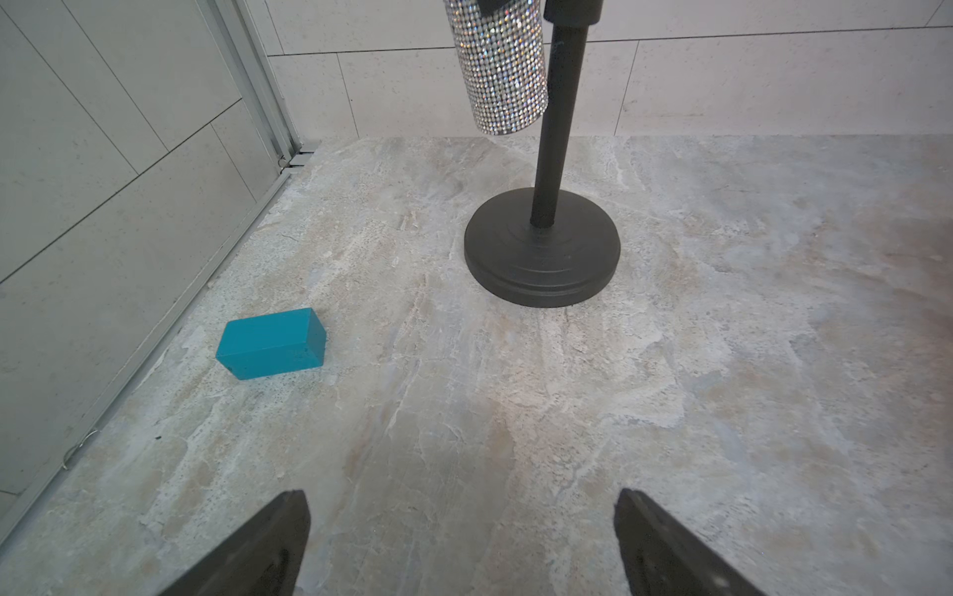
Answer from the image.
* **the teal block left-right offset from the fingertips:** 10.5 centimetres left.
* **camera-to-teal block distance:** 17.6 centimetres.
